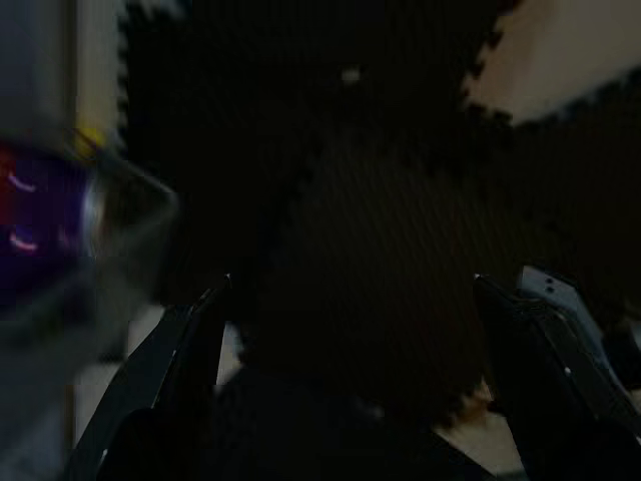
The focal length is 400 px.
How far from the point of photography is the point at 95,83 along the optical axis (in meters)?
0.85

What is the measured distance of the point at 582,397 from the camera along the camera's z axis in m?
0.07

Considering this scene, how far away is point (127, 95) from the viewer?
811mm

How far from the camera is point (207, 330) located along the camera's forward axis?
9.1 cm

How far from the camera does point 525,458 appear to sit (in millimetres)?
83

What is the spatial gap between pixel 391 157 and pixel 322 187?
0.15m

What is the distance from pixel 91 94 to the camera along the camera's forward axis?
2.784 ft

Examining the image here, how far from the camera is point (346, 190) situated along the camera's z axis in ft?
2.62

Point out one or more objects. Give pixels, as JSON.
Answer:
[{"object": "packet", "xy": [40, 215]}]

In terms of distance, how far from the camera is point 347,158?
0.79 m

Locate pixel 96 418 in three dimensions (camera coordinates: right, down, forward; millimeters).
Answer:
(-38, 30, 67)

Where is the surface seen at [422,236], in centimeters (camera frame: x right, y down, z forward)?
(20.5, -0.9, 82.7)

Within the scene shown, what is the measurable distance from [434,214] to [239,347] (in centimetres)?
50.3

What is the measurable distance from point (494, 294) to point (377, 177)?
2.334ft
